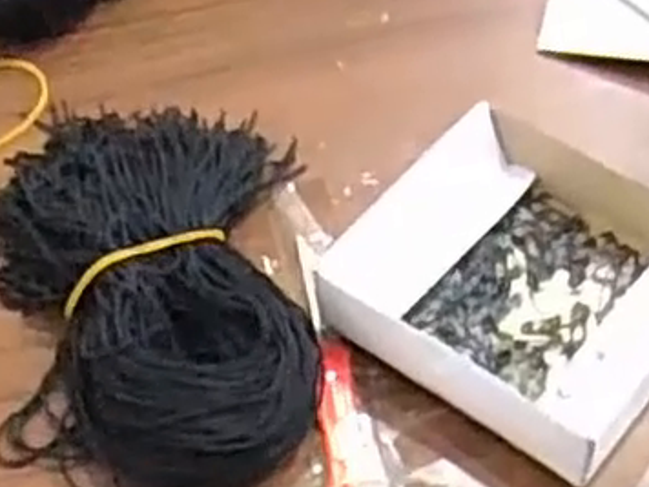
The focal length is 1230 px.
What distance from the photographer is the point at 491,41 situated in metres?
0.498

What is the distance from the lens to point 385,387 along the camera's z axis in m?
0.395

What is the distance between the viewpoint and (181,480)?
376 mm

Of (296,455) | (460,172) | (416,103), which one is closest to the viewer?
(296,455)

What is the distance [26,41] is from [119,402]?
7.62 inches

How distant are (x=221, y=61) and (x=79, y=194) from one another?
0.346 ft

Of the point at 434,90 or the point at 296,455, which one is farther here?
the point at 434,90

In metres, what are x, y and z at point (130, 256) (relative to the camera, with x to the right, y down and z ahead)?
(-0.063, 0.004, 0.398)

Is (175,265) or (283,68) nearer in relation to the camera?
(175,265)

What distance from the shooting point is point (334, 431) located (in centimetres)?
38.3

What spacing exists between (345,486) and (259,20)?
218 millimetres

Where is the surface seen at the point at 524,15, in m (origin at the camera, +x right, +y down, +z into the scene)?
(0.082, -0.093, 0.503)

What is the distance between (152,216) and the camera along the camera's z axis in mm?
416

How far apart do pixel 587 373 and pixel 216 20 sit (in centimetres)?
22.3

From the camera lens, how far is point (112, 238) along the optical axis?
1.338ft

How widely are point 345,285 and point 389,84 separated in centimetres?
12.1

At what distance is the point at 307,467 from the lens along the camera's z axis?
37.8cm

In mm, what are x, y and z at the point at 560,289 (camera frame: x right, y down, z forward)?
(80, 15, 418)

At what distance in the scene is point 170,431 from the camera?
37.5 cm

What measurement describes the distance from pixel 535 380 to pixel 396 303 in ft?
0.166

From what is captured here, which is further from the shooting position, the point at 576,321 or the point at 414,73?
the point at 414,73

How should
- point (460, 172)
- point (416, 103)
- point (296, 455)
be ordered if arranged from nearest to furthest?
point (296, 455) → point (460, 172) → point (416, 103)

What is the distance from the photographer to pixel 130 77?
495mm
